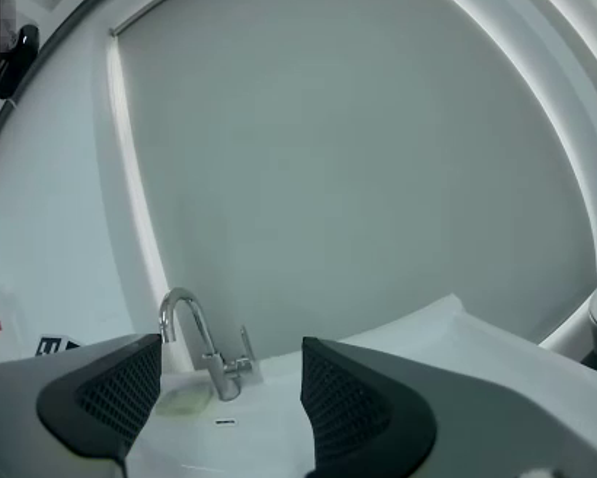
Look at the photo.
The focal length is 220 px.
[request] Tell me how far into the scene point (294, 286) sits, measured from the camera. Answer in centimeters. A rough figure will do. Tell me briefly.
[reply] Close to 63 centimeters.
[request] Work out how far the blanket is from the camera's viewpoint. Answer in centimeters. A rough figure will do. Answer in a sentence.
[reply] I can't tell, because I don't see any blanket.
